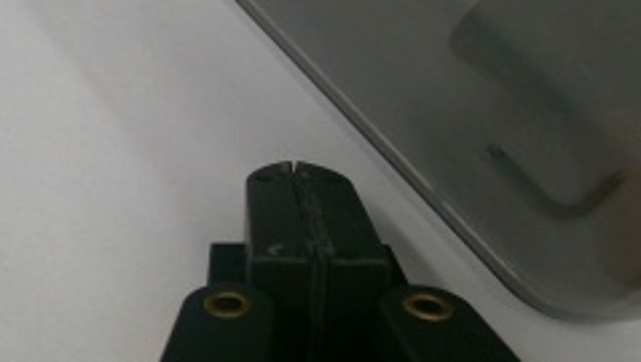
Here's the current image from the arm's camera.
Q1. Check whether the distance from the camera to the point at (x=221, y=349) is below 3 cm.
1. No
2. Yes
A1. 1

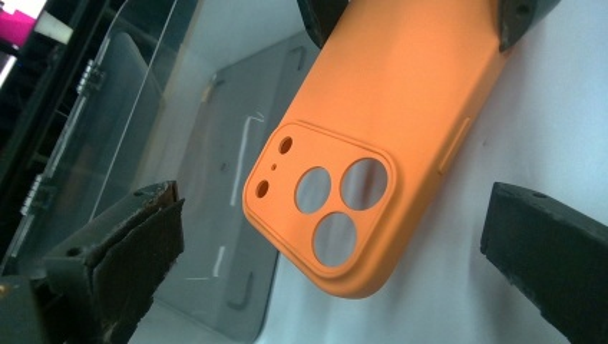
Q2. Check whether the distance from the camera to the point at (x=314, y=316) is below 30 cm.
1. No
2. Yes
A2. 2

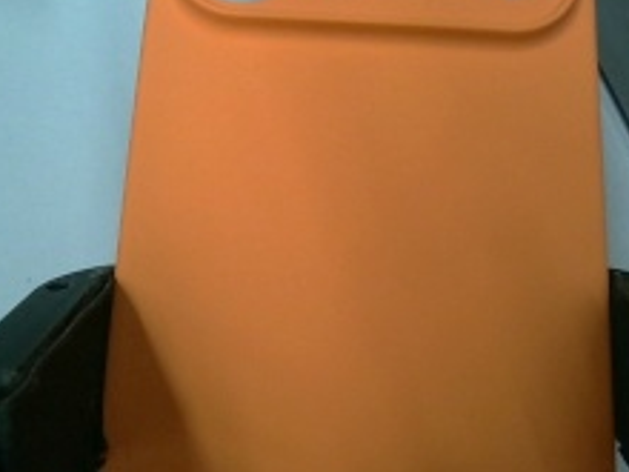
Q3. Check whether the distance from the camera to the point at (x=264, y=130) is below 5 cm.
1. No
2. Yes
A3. 1

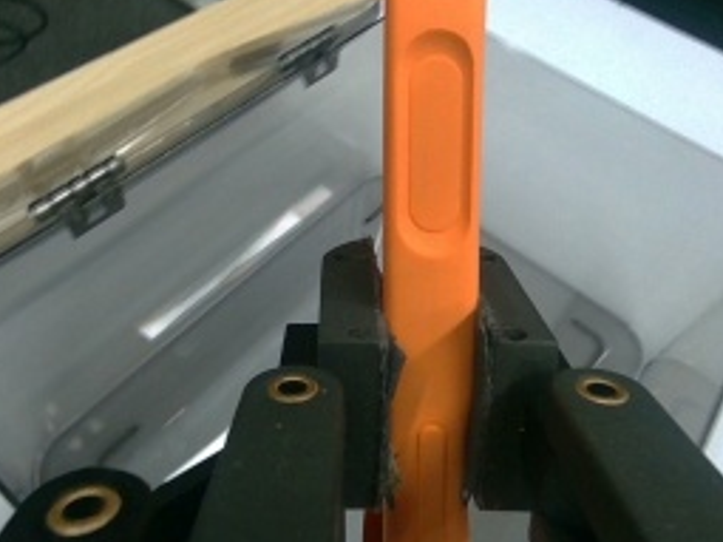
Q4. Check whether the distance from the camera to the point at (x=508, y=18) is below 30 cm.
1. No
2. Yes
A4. 1

